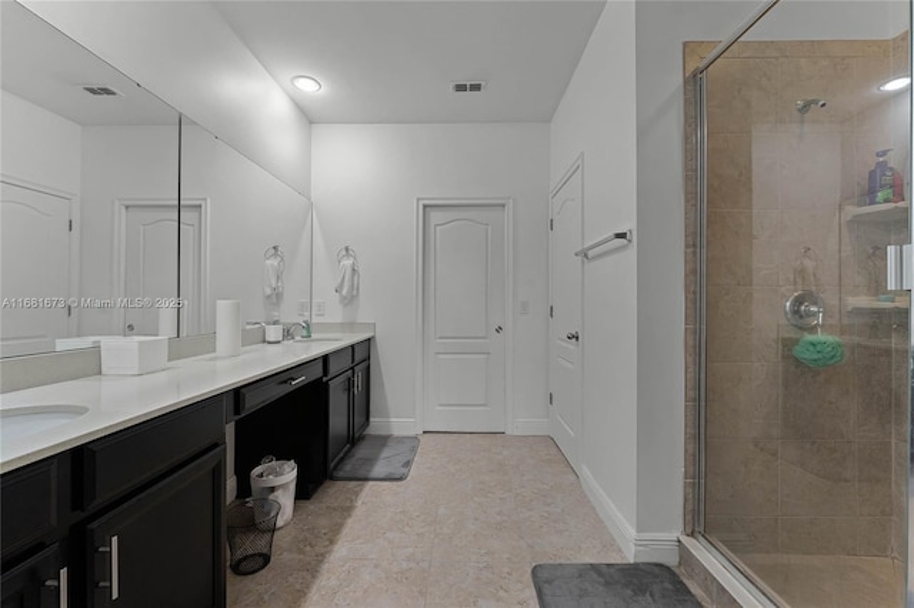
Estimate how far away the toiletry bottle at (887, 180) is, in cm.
138.8
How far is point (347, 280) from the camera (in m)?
3.604
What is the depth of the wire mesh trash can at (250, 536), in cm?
185.0
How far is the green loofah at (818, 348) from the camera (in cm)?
156.5
